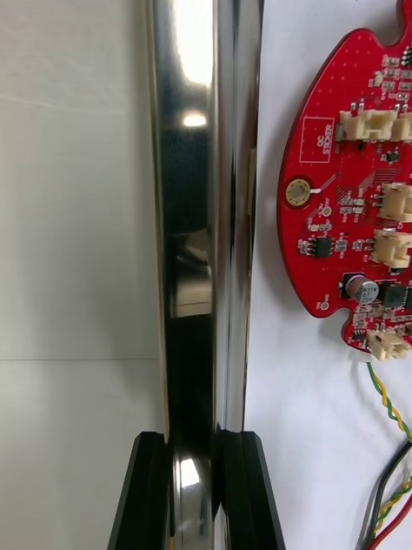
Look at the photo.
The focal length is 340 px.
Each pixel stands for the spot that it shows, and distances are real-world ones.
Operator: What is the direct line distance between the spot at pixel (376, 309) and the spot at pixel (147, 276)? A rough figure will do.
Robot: The direct distance between the spot at pixel (376, 309) and the spot at pixel (147, 276) works out to 7 centimetres.
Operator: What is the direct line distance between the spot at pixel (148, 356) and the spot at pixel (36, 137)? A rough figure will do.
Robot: The direct distance between the spot at pixel (148, 356) and the spot at pixel (36, 137) works out to 7 centimetres.
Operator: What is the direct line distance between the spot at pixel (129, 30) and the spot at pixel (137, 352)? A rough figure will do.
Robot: The direct distance between the spot at pixel (129, 30) and the spot at pixel (137, 352) works out to 8 centimetres.
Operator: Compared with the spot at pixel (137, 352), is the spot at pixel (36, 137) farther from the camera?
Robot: No
